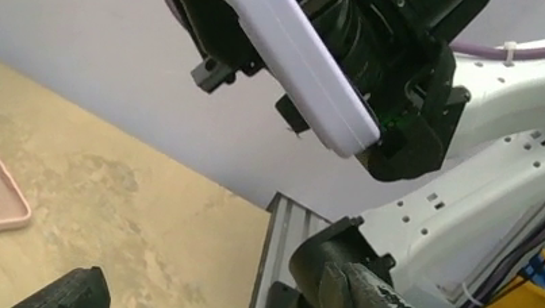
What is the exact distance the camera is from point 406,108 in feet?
1.079

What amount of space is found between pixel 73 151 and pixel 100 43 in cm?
16.6

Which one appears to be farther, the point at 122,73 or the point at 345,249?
the point at 122,73

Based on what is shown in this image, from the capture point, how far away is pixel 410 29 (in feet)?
0.985

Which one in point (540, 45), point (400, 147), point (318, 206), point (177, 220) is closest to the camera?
point (400, 147)

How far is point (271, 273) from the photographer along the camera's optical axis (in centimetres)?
65.3

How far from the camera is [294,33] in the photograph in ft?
0.437

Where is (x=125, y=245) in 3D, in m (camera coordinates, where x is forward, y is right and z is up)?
(0.567, -0.146, -0.091)

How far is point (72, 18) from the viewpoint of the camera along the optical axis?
0.733 m

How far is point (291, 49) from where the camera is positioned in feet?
0.441

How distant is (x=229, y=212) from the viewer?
28.37 inches

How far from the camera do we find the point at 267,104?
75.3 centimetres

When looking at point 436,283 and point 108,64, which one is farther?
point 436,283

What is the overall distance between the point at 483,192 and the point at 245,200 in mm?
359

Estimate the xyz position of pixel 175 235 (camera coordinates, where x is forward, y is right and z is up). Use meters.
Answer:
(0.623, -0.106, -0.089)

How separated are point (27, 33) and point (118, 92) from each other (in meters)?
0.138

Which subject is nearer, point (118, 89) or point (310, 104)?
point (310, 104)

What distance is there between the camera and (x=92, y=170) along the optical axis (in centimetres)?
64.2

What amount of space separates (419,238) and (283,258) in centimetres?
25.5

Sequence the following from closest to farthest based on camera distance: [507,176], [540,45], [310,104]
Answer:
[310,104], [540,45], [507,176]

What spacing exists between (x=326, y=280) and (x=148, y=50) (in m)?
0.419

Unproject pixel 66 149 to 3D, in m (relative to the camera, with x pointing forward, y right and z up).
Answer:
(0.648, -0.233, 0.005)

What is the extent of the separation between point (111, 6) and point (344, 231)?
16.95 inches
